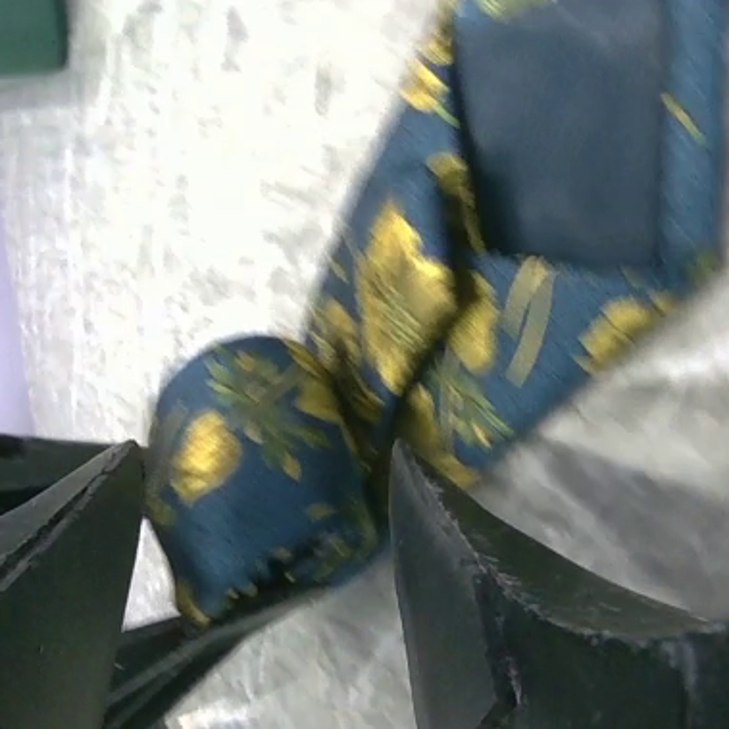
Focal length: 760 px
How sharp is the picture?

Somewhat blurry and grainy.

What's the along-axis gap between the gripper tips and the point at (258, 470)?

Around 0.6 centimeters

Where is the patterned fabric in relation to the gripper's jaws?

Part of the fabric is between the gripper's two jaws.

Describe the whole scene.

A dark blue fabric item with a yellow floral pattern lies on a pale, mottled grey and white surface. The dark jaws of a gripper reach in from the bottom, around one end of the fabric. A bit of a green object shows in the top left corner, and a pale purple area shows at the left edge.

